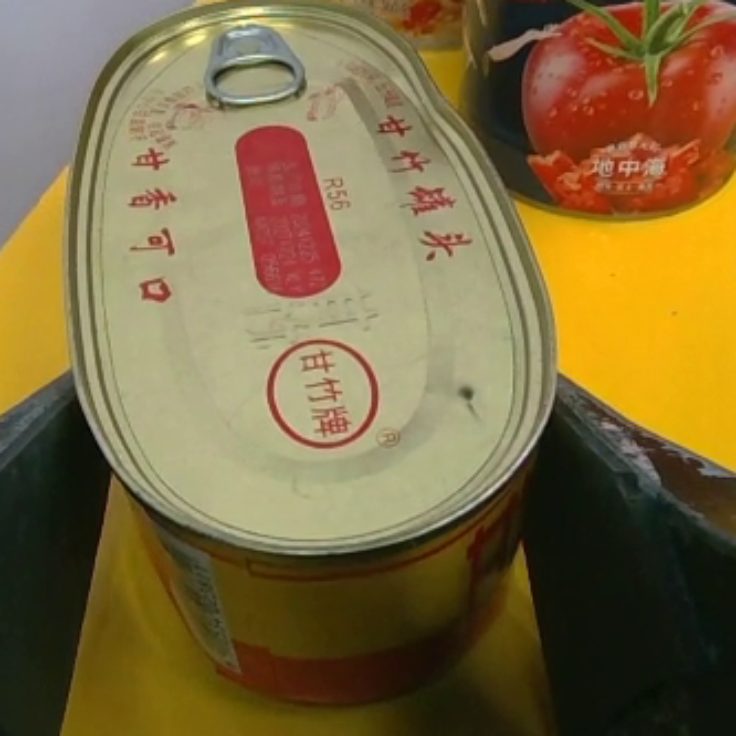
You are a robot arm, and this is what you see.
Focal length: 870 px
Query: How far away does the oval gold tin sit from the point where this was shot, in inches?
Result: 5.2
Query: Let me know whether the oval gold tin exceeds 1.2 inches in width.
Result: Yes
